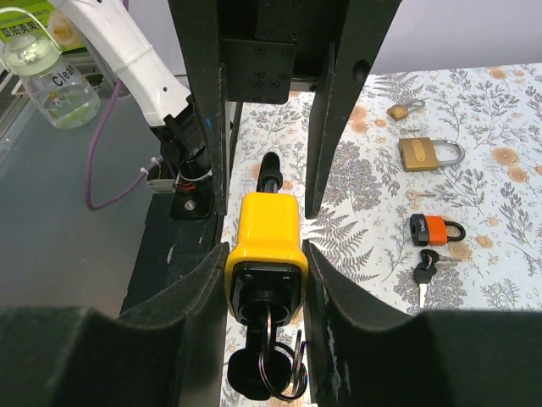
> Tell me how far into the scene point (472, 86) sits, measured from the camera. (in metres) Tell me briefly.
The camera is 0.644 m from point (472, 86).
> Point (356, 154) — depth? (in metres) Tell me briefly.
I'd say 0.583 m.
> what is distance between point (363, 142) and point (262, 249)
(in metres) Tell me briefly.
Best guess: 0.533 m.
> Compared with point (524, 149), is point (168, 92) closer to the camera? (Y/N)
Y.
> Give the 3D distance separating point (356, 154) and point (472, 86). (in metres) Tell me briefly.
My estimate is 0.292 m.
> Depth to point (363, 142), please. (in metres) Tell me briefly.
About 0.597 m.
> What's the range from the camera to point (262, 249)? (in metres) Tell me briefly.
Somewhere near 0.110 m.
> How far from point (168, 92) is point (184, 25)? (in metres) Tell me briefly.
Best guess: 0.344 m.
